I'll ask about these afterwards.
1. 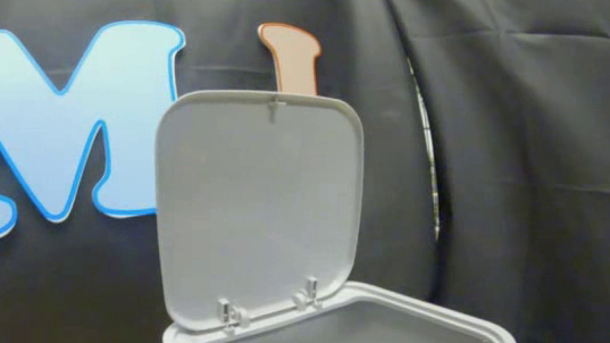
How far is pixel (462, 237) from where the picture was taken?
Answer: 770 mm
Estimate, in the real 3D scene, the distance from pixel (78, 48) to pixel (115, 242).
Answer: 331 mm
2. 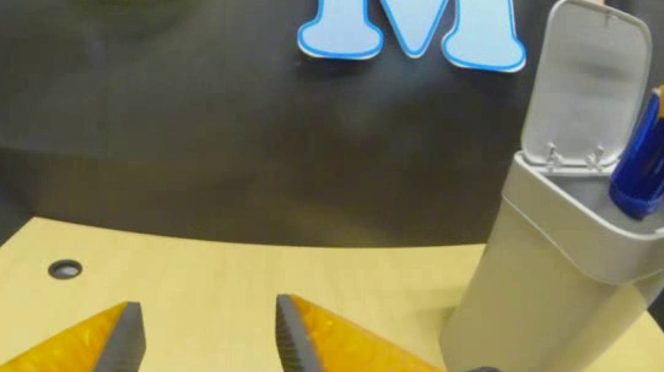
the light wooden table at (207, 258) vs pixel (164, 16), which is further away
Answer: the light wooden table at (207, 258)
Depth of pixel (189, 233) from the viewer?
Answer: 667 mm
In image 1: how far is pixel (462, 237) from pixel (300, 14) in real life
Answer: 648 mm
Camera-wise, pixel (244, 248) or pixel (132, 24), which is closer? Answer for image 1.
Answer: pixel (244, 248)
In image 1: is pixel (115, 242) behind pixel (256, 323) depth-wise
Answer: yep
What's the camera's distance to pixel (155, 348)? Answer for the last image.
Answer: 449 mm
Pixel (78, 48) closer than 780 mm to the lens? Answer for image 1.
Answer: yep
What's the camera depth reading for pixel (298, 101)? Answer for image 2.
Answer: 592 mm
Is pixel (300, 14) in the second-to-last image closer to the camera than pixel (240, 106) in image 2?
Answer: nope
